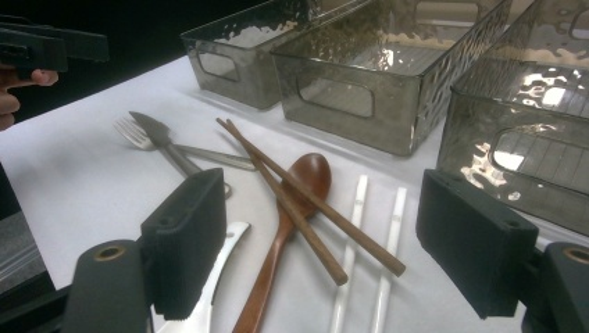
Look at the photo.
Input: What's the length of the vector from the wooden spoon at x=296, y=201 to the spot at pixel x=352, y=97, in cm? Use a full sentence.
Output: The wooden spoon at x=296, y=201 and the spot at pixel x=352, y=97 are 11.8 cm apart.
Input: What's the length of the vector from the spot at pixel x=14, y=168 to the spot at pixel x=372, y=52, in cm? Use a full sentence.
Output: The spot at pixel x=14, y=168 and the spot at pixel x=372, y=52 are 48.4 cm apart.
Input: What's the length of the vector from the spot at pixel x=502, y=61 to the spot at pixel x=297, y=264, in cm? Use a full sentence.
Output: The spot at pixel x=502, y=61 and the spot at pixel x=297, y=264 are 25.5 cm apart.
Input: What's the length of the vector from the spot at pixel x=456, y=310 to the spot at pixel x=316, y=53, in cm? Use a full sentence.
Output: The spot at pixel x=456, y=310 and the spot at pixel x=316, y=53 are 29.1 cm apart.
